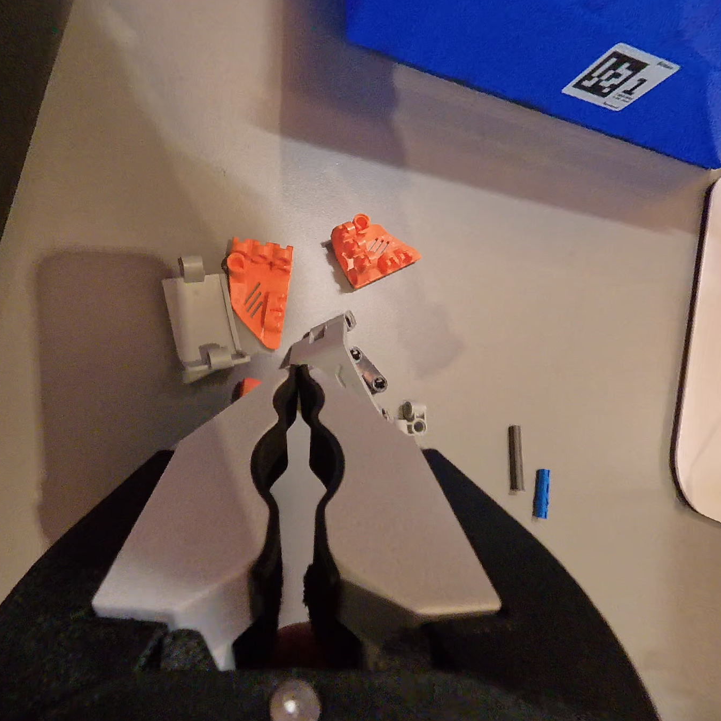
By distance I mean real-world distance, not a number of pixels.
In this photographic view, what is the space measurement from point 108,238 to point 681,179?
0.341 m

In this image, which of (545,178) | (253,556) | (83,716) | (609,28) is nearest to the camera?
(83,716)

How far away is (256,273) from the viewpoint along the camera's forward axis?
0.571 feet

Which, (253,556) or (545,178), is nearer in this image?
(253,556)

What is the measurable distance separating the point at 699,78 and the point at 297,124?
0.197 meters

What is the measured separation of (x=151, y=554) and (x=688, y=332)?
326 mm

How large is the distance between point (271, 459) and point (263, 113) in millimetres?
160

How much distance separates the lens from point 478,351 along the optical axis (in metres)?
0.220

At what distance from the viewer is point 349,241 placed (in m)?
0.186

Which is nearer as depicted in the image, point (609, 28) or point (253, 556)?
point (253, 556)

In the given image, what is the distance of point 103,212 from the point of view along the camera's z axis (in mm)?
154

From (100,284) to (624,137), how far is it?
30.2 cm

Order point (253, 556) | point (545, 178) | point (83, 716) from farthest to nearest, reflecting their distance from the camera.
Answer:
point (545, 178) → point (253, 556) → point (83, 716)

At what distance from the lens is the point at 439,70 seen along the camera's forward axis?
0.237 meters

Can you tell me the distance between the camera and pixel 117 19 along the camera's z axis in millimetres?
172

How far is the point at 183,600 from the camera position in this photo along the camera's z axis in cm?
5.7

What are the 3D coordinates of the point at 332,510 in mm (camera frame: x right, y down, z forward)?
(-6, 28, 77)

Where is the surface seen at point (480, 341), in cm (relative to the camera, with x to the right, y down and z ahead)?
(5.6, -0.7, 22.2)

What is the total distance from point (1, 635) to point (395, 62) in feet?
0.867

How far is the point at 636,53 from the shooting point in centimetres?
23.4

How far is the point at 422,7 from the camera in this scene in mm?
202

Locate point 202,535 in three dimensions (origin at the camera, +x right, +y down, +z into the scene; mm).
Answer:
(-28, 31, 68)
